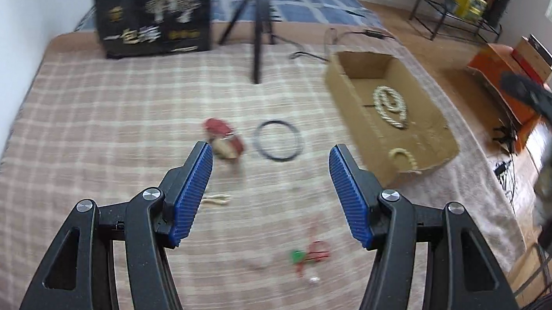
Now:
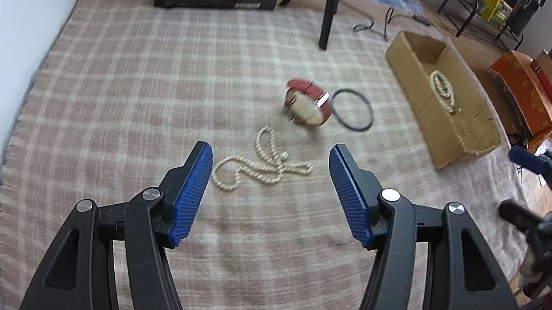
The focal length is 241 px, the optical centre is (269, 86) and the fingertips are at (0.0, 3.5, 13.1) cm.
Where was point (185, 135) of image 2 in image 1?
[124, 172]
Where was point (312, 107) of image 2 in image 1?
[225, 144]
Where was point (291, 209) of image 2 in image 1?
[210, 235]
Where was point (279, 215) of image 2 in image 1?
[199, 240]
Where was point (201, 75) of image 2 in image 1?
[138, 119]
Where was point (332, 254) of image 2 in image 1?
[252, 277]
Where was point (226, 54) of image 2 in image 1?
[160, 99]
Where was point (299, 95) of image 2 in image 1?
[213, 133]
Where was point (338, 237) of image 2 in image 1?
[256, 262]
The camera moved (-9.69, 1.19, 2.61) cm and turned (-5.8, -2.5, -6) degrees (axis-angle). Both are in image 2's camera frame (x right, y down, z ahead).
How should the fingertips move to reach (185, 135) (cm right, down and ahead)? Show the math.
Same point in image 1: (124, 172)
Lens distortion: too large to triangulate
Estimated depth ≈ 25.4 cm
Right of the camera ≈ -9.3 cm
Down from the camera ≈ 5.5 cm
From the fingertips = (right, down, depth) - fingertips = (-9.3, 5.5, 25.4) - (0.0, 3.5, 13.1) = (-9.3, 2.0, 12.3) cm
Would the fingertips close on that exact spot? no
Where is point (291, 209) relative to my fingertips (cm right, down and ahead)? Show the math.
Same point in image 1: (210, 235)
Lens distortion: too large to triangulate
Estimated depth ≈ 22.6 cm
Right of the camera ≈ 2.3 cm
Down from the camera ≈ 12.7 cm
From the fingertips = (right, down, depth) - fingertips = (2.3, 12.7, 22.6) - (0.0, 3.5, 13.1) = (2.3, 9.2, 9.5) cm
Would the fingertips close on that exact spot? no
